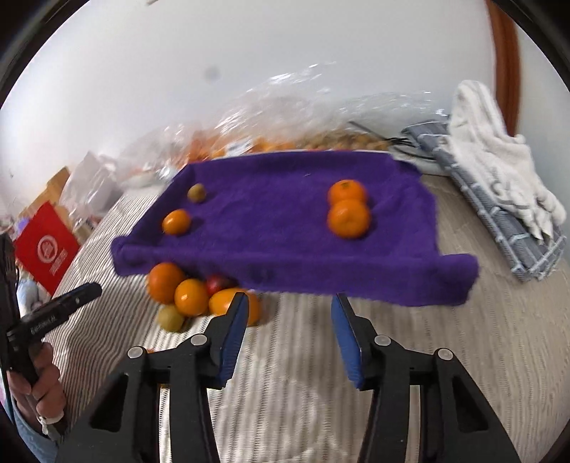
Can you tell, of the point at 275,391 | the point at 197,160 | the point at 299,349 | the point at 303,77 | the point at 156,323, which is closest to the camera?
the point at 275,391

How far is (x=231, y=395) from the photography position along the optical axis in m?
0.13

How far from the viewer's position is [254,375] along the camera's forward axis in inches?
5.49

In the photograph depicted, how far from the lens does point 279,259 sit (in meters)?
0.17

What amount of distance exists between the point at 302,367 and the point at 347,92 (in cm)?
42.3

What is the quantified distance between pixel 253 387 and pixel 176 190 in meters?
0.29

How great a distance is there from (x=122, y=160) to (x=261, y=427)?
1.738 feet

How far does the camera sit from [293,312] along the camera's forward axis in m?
0.17

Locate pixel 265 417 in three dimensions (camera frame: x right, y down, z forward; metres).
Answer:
(-0.017, 0.121, 0.115)

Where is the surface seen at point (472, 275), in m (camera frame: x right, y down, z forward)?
(0.156, 0.028, 0.137)

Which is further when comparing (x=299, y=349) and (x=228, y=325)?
(x=299, y=349)

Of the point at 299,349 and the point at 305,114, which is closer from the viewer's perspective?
the point at 299,349

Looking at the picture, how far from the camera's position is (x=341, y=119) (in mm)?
332

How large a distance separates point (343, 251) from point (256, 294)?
9.1 centimetres

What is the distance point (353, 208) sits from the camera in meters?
0.20

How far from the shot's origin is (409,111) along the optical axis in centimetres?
28.0

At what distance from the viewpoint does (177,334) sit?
0.551 ft

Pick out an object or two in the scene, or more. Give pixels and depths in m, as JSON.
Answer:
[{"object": "purple towel", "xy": [278, 228], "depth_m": 0.241}, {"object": "oranges", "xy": [191, 296], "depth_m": 0.169}, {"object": "red fruit", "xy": [218, 282], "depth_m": 0.184}, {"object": "bagged fruit", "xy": [271, 142], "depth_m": 0.365}]
